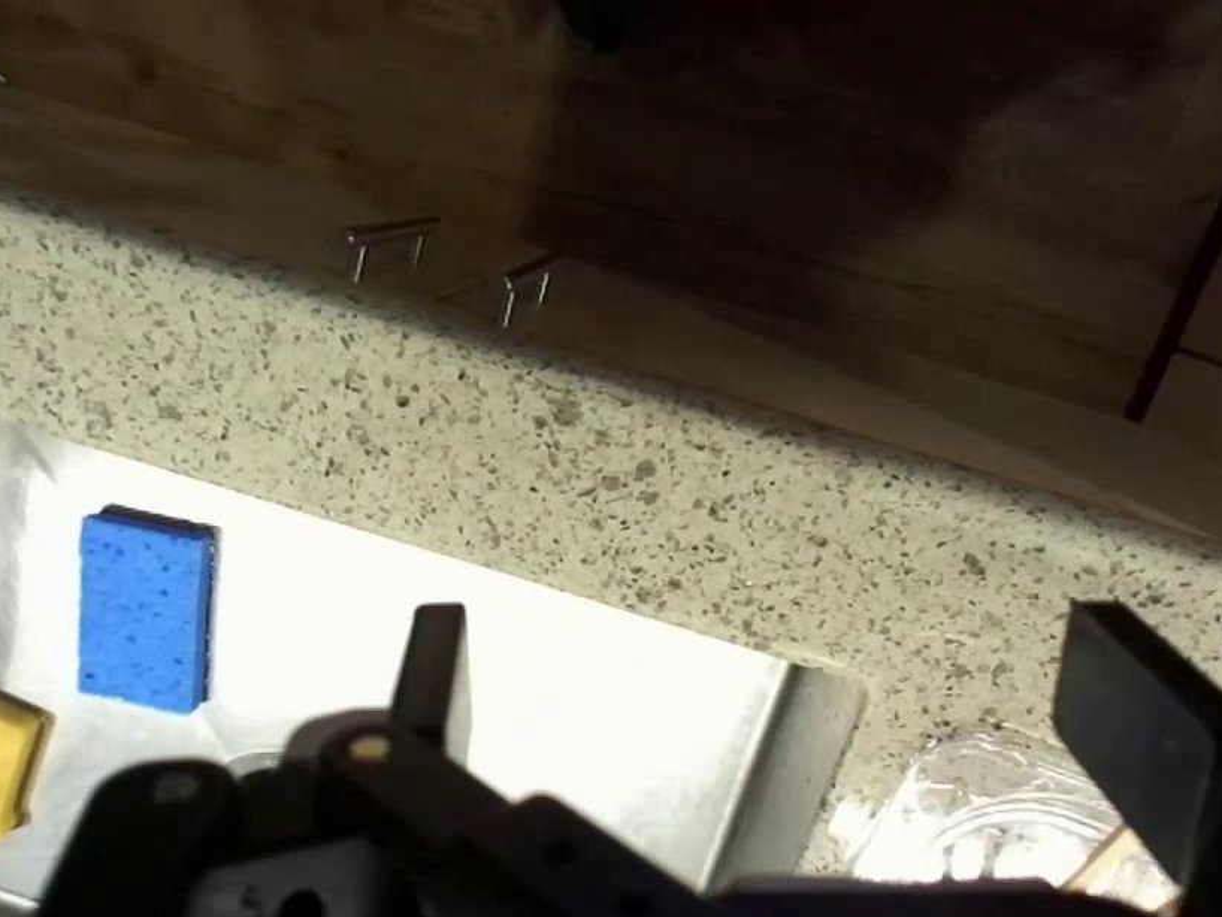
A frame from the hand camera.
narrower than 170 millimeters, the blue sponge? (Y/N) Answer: Y.
